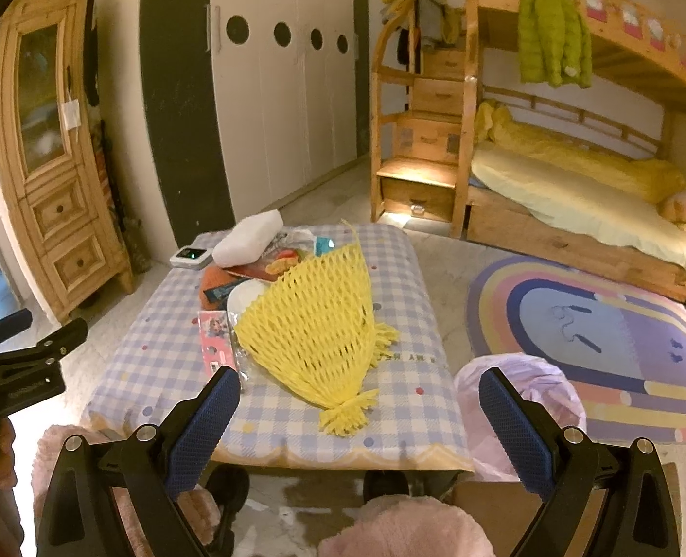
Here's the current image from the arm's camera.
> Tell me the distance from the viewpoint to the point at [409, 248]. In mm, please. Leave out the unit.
567
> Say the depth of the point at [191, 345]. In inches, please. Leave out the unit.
14
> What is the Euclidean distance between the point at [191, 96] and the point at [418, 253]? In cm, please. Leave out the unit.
124
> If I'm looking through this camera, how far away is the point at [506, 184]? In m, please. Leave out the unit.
1.12
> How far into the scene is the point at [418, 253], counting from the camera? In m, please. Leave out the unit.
1.31
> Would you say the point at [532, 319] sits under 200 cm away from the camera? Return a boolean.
true
